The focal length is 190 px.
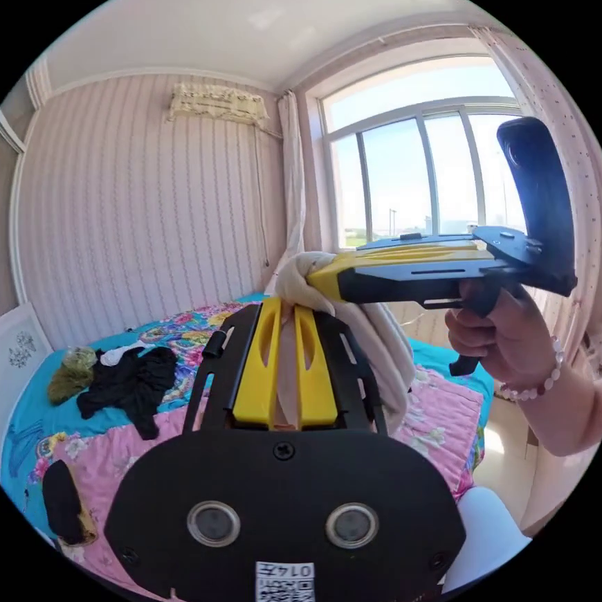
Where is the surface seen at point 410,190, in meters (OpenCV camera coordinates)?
(1.011, -0.993, 1.450)

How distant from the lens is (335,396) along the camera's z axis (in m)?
0.069

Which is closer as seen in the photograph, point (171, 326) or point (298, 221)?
point (171, 326)

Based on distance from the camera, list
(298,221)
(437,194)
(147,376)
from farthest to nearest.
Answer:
(298,221) > (437,194) > (147,376)

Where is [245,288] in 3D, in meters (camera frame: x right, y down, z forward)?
(-0.622, -0.145, 2.147)

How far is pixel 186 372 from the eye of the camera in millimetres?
896

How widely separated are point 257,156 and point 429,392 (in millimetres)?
2593

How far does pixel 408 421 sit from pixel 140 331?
6.497 feet

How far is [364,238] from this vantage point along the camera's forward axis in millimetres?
1983

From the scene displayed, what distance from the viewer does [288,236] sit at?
2159 mm

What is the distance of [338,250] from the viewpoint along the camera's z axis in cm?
214.8

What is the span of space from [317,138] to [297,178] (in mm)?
586

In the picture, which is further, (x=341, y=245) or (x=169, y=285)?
(x=341, y=245)

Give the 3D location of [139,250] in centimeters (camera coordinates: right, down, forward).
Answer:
(-144.3, -45.6, 133.7)

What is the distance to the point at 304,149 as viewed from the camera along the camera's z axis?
1806 millimetres

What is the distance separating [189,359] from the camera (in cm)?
100.9

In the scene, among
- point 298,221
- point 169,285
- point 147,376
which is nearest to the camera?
point 147,376

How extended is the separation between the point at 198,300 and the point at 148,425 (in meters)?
1.456

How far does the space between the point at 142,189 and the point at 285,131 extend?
5.625 feet

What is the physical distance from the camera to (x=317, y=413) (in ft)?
0.207

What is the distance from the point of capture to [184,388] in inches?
30.85

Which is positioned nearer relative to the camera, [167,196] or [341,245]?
[167,196]

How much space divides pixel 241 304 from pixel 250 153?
5.632 ft
